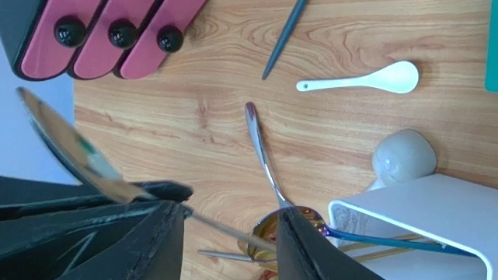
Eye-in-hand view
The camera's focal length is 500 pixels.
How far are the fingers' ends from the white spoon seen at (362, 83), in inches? 12.1 in.
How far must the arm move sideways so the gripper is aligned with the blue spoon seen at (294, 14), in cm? 6.0 cm to the right.
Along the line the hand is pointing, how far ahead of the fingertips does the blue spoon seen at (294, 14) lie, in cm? 31.3 cm.
